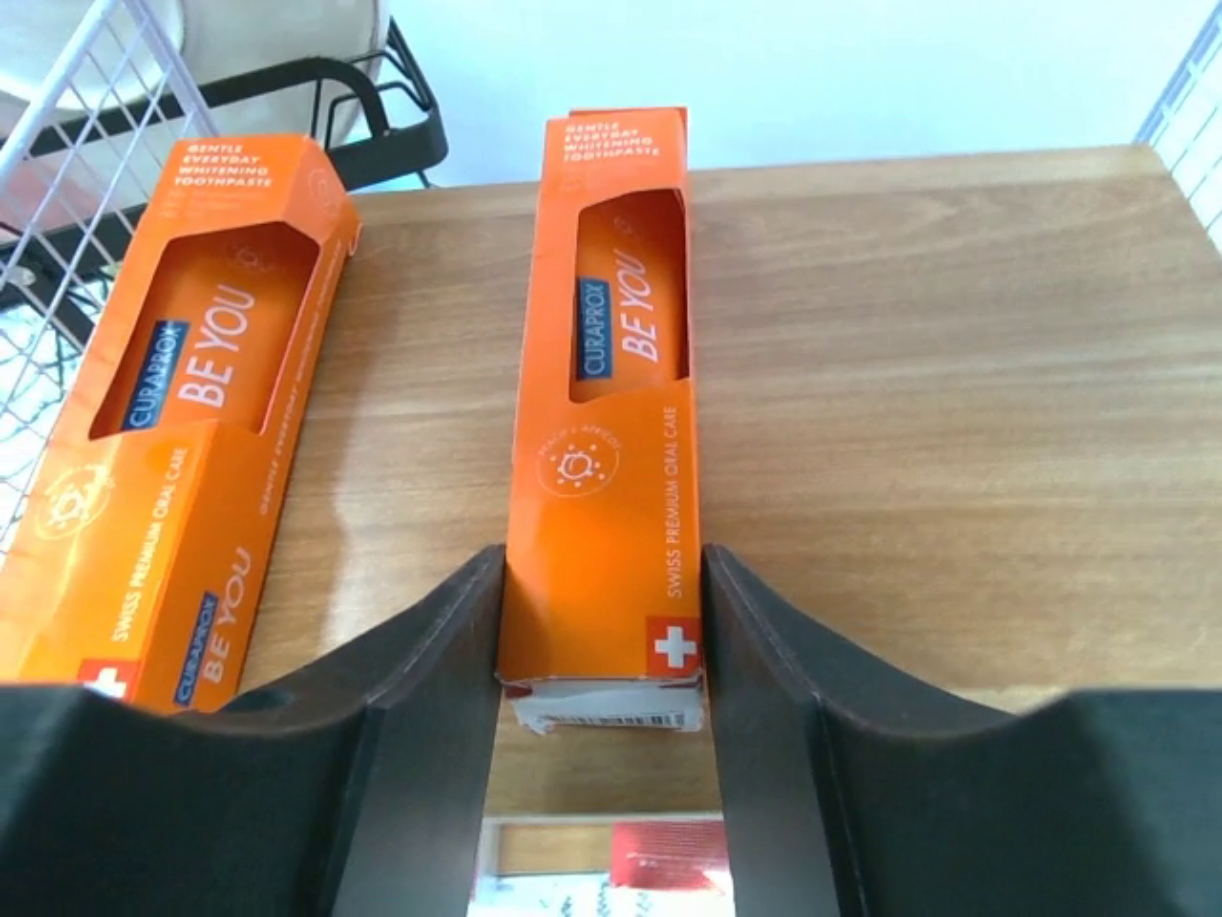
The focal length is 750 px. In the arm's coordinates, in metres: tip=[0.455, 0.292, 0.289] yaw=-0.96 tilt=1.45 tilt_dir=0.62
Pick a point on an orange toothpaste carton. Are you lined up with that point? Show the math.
Orange toothpaste carton: at (600, 625)
Where the gripper would land if lowered vertically: (604, 563)
Gap right in the image ≈ 0.001 m
Gap up in the image ≈ -0.019 m
Image right, in the arm's axes = (cos(yaw), sin(yaw)) = (cos(-0.96), sin(-0.96)) = (0.574, -0.819)
Image up, in the arm's axes = (-sin(yaw), cos(yaw)) = (0.819, 0.574)
Move = gap right * image right + gap up * image up = 0.001 * (0.574, -0.819) + (-0.019) * (0.819, 0.574) = (-0.015, -0.012) m
New position = tip + move = (0.455, 0.292) + (-0.015, -0.012) = (0.440, 0.280) m
Length of the move = sqrt((-0.015)^2 + (-0.012)^2) = 0.019 m
Lined up (within 0.02 m)? 0.019 < 0.02, so yes
